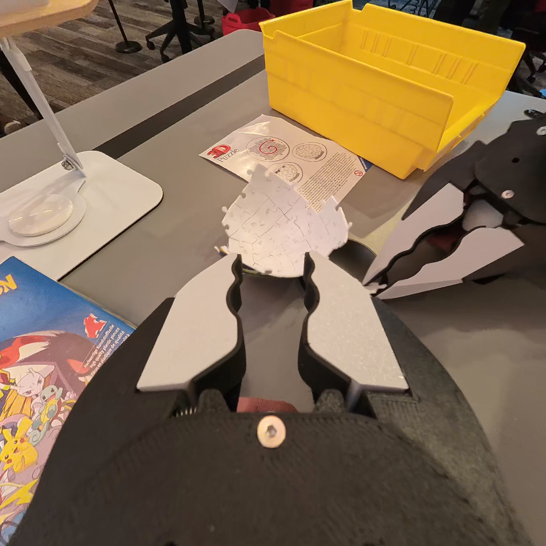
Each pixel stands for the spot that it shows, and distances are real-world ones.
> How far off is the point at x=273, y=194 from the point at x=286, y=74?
22.7 centimetres
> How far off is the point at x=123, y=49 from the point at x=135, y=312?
327.2 centimetres
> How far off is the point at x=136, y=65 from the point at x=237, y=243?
294.4 centimetres
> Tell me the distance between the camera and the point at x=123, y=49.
222.7 centimetres
